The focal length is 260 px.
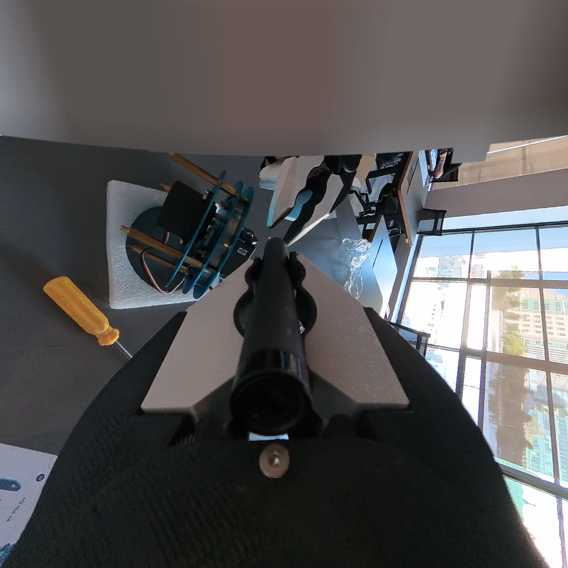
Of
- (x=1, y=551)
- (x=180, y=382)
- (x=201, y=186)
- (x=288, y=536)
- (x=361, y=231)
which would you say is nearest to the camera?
(x=288, y=536)

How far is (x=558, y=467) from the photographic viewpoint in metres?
2.432

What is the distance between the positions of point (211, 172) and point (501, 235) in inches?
214.87

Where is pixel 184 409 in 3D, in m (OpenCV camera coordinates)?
(-0.025, 0.031, 0.063)

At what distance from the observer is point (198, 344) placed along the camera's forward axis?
0.081 m

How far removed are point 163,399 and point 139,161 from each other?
0.865ft

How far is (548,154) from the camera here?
467.5 centimetres

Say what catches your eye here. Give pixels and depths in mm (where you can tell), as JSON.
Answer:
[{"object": "black powered screwdriver", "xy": [271, 323], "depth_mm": 65}, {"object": "yellow-handled screwdriver", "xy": [78, 310], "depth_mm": 206}, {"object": "white foam block", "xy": [122, 207], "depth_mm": 230}, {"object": "assembly", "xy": [204, 233]}]

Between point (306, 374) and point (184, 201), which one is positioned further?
point (184, 201)

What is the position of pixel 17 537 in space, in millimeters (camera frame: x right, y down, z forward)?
(-202, 190, 191)

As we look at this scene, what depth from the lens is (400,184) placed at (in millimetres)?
2446

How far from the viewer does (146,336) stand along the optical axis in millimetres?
263

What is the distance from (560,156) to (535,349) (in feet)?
12.300

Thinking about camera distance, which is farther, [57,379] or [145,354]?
[57,379]

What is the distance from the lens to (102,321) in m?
0.219

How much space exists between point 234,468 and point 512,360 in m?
4.183

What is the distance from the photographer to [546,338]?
122.79 inches

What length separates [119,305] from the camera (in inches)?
9.18
